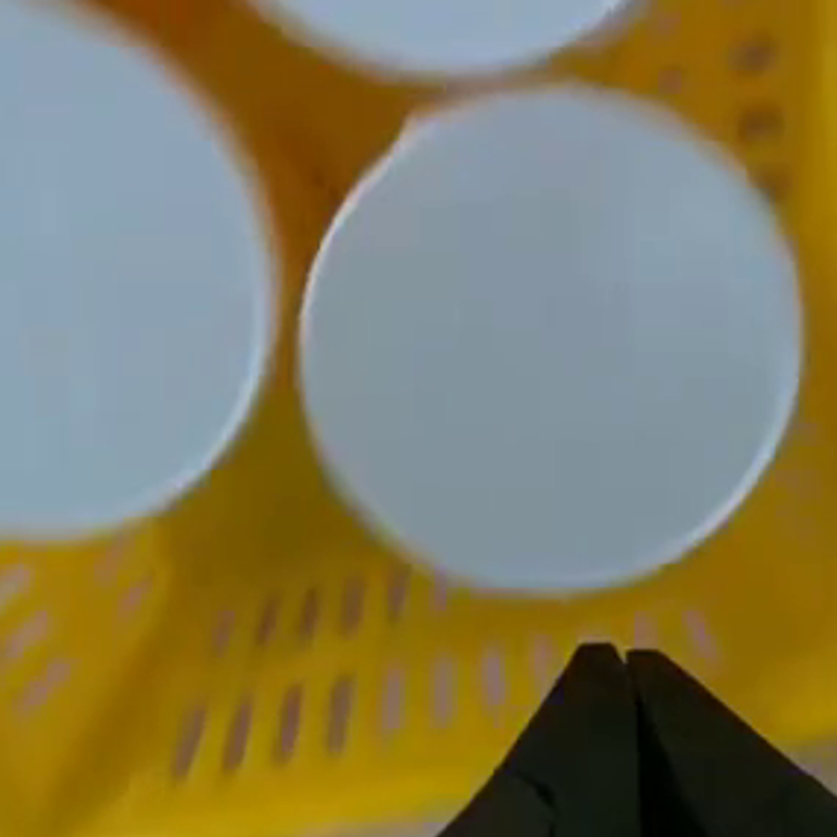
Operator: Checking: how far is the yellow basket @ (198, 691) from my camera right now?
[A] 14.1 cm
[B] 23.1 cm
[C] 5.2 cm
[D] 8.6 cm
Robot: [A] 14.1 cm
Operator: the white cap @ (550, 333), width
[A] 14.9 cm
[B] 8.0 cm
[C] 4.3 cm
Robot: [C] 4.3 cm
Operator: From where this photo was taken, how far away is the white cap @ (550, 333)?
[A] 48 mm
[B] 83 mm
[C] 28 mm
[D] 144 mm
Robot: [B] 83 mm
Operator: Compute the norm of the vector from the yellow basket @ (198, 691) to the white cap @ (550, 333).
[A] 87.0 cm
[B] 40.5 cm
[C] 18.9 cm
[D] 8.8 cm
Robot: [D] 8.8 cm
